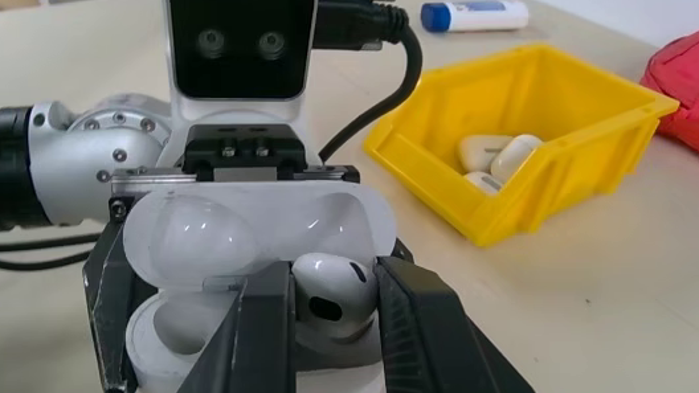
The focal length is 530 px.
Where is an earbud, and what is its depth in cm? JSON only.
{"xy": [335, 287], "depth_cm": 9.5}
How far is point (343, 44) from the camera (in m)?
0.166
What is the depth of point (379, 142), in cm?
37.9
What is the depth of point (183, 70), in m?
0.157
